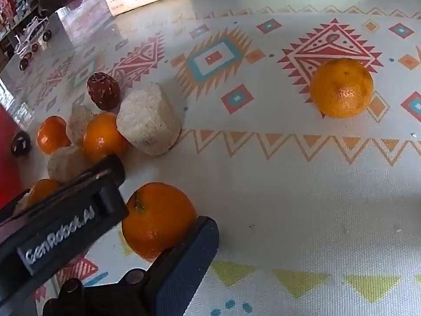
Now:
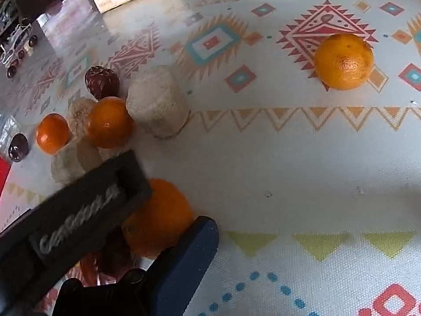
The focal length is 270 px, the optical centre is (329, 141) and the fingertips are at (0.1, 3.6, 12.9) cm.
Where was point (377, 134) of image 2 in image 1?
[371, 168]
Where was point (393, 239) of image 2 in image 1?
[374, 283]
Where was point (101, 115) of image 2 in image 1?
[93, 130]
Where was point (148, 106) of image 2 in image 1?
[136, 126]
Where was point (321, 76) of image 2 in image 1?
[316, 102]
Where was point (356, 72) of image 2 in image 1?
[352, 101]
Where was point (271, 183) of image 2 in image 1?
[255, 214]
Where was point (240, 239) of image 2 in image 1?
[219, 267]
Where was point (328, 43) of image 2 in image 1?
[327, 68]
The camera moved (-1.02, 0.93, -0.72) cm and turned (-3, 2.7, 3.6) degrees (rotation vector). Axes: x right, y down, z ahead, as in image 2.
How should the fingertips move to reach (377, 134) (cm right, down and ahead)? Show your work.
Same point in image 1: (371, 168)
Lens distortion: small
With the camera's turn undone = (371, 168) rotated by (3, -2.7, -3.6) degrees = (359, 151)
Parallax in x = 359 - 377 = -18 px
Pixels from centre = 359 - 329 = 30 px
Depth = (focal length * move right - pixels from centre * move ahead) / parallax = (270 * (-1.02) - 30 * (-0.72)) / (-18) = (-275.4 - (-21.6)) / (-18) = -253.8 / (-18) = 14.1 cm
Right of the camera = (x - centre x) * depth / focal length = (377 - 329) * 14.1 / 270 = 2.5 cm
Down from the camera = (y - centre y) * depth / focal length = (134 - 141) * 14.1 / 270 = -0.4 cm
Offset = (right, down, depth) - fingertips = (2.5, -0.4, 14.1) - (0.1, 3.6, 12.9) = (2.4, -4.0, 1.2) cm
Would closing now pinch that exact spot? no
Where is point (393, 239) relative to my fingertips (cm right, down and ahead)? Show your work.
Same point in image 1: (374, 283)
Lens distortion: too large to triangulate
Depth: about 11.2 cm
Right of the camera: about 2.8 cm
Down from the camera: about 4.4 cm
Offset = (right, down, depth) - fingertips = (2.8, 4.4, 11.2) - (0.1, 3.6, 12.9) = (2.7, 0.8, -1.7) cm
Would closing now pinch that exact spot? maybe
